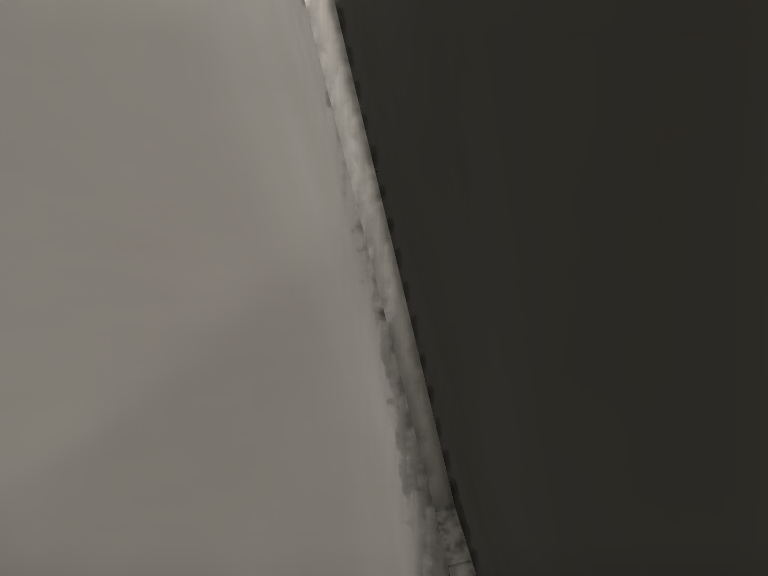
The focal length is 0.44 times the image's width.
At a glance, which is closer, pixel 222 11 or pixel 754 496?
pixel 754 496

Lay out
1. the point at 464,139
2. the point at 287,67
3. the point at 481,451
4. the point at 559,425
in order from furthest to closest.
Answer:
1. the point at 481,451
2. the point at 287,67
3. the point at 464,139
4. the point at 559,425

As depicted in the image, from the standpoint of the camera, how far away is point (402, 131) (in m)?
0.461

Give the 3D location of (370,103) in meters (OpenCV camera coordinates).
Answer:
(-0.031, -0.428, 0.828)

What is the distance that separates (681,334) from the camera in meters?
0.091

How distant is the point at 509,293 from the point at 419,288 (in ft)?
1.815

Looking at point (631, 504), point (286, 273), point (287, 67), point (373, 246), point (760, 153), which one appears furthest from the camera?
point (373, 246)

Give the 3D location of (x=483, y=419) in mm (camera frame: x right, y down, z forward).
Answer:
(111, 147, 399)

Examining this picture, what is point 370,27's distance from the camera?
1.690 feet

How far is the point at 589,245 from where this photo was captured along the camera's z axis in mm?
121

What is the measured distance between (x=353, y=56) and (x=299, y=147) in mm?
961

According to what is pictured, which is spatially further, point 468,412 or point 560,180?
point 468,412

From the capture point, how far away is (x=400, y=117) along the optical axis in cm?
44.9

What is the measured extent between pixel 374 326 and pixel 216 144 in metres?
0.453

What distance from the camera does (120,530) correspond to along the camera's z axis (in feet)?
0.108

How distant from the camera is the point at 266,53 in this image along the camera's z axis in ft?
0.588

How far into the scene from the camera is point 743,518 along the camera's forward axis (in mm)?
87

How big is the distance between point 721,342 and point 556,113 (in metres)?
0.084

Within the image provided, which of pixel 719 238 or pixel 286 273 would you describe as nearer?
pixel 719 238

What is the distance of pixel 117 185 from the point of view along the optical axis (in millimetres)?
44

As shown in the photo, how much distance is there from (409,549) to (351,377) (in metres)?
0.162

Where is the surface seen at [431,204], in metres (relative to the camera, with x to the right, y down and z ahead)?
(0.052, -0.091, 0.388)

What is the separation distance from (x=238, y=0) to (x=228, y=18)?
1.37 inches
